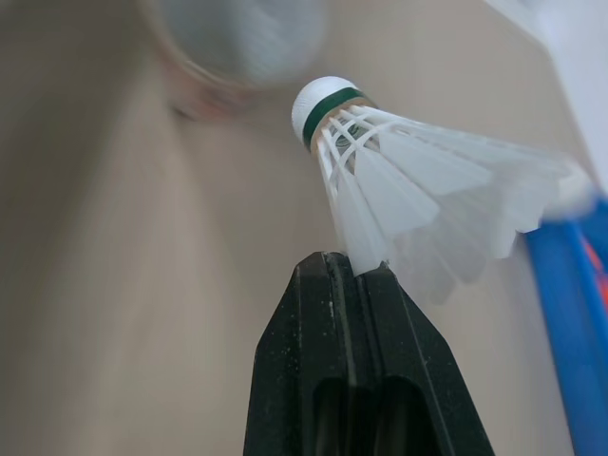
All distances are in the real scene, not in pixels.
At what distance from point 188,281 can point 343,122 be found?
0.142 meters

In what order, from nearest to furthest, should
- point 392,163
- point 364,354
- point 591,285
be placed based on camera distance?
point 364,354, point 392,163, point 591,285

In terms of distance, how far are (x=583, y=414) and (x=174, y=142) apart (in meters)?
0.387

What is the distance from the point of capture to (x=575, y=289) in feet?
1.105

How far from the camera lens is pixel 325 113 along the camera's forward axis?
0.118 meters

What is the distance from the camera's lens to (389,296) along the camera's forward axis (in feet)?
0.228

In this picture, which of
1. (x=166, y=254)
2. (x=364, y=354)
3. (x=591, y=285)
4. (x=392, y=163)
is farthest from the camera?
(x=591, y=285)

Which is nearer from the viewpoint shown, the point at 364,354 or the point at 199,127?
the point at 364,354

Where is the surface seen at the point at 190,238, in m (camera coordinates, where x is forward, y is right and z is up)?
(0.224, -0.069, -0.006)

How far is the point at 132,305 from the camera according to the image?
19.4cm

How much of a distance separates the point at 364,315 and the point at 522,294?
367 millimetres

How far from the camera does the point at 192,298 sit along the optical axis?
211mm

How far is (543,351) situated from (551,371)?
19 mm

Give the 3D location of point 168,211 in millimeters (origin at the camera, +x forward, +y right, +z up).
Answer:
(225, -83, 10)

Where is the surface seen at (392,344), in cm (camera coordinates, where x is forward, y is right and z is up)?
(6.1, 1.4, -1.9)

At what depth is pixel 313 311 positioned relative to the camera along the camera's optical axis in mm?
66

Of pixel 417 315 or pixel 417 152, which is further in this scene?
pixel 417 152

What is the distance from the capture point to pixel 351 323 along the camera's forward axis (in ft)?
0.215

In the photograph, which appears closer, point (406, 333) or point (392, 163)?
point (406, 333)

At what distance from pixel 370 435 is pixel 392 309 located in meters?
0.021

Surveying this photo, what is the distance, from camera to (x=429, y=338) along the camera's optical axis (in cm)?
6.5

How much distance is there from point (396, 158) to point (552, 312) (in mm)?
345

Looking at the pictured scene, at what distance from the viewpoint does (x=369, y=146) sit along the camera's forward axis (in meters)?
0.101
